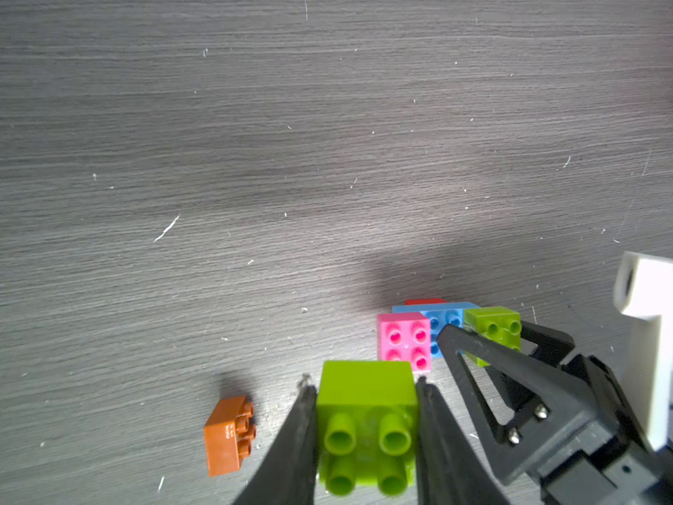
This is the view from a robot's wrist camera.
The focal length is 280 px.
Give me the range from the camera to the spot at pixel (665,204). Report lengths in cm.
25.0cm
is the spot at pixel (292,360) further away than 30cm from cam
No
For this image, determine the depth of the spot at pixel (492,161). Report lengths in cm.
23.4cm
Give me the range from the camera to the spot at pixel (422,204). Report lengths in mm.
230mm
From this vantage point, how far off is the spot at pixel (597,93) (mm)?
239mm
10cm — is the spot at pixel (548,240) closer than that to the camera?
No
